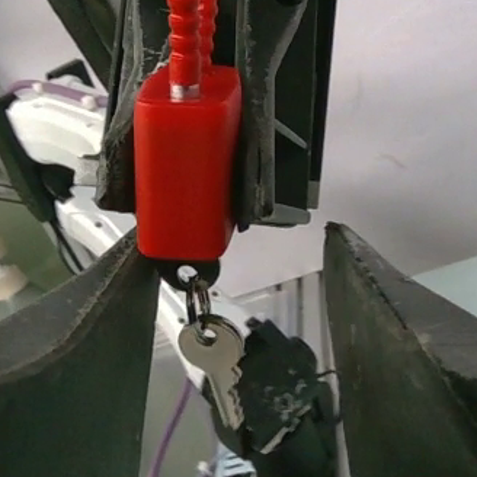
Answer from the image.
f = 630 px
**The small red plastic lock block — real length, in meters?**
0.030 meters

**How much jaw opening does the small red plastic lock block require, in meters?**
0.018 meters

